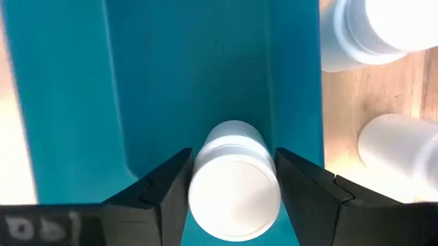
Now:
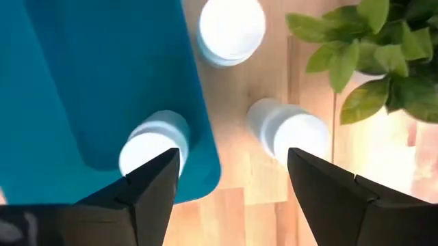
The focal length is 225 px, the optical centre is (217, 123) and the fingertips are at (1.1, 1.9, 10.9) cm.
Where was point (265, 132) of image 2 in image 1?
[428, 161]
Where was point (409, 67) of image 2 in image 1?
out of view
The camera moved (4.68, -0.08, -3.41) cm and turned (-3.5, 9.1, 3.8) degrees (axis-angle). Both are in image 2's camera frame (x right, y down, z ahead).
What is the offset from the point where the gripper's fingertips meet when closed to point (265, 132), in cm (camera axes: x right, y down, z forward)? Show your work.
In image 1: (428, 161)
Lens distortion: small
Without the rotation = (428, 161) rotated by (3.5, -9.1, -3.8) degrees = (369, 132)
Disparity in x = 369 - 265 = 104 px
Pixels from centre = 369 - 217 = 152 px
Depth = (focal length × move right - pixels from centre × move ahead) / disparity = (225 × 4.68 - 152 × (-3.41)) / 104 = (1053 - (-518.32)) / 104 = 1571.32 / 104 = 15.1 cm
Right of the camera = (x - centre x) × depth / focal length = (265 - 217) × 15.1 / 225 = 3.2 cm
Down from the camera = (y - centre y) × depth / focal length = (132 - 123) × 15.1 / 225 = 0.6 cm
From the fingertips = (right, down, depth) - fingertips = (3.2, 0.6, 15.1) - (1.1, 1.9, 10.9) = (2.1, -1.3, 4.2) cm
Between the fingers? no
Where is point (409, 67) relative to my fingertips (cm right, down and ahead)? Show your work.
In image 1: out of view, so can't triangulate
Estimated depth ≈ 10.4 cm
Right of the camera = (x - centre x) × depth / focal length = (409 - 217) × 10.4 / 225 = 8.9 cm
Down from the camera = (y - centre y) × depth / focal length = (67 - 123) × 10.4 / 225 = -2.6 cm
From the fingertips = (right, down, depth) - fingertips = (8.9, -2.6, 10.4) - (1.1, 1.9, 10.9) = (7.8, -4.5, -0.5) cm
Between the fingers? no
